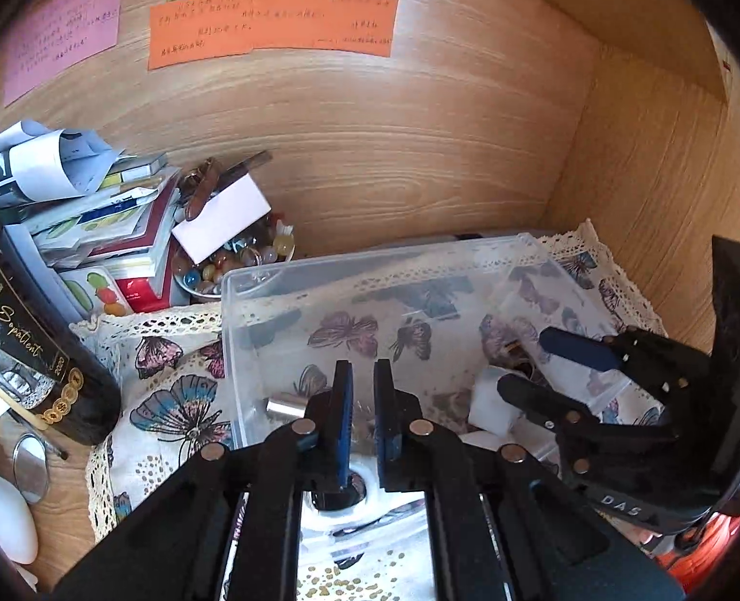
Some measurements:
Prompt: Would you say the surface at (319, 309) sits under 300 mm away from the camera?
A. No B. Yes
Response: B.

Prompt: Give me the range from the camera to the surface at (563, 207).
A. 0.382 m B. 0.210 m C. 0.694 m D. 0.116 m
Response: A.

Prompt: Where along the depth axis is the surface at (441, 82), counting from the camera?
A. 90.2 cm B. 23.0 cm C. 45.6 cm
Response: B.

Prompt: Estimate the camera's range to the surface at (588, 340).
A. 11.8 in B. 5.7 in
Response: B.

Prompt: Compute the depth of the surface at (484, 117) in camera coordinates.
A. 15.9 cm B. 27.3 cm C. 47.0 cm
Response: B.

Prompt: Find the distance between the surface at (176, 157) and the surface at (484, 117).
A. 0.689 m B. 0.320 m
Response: B.

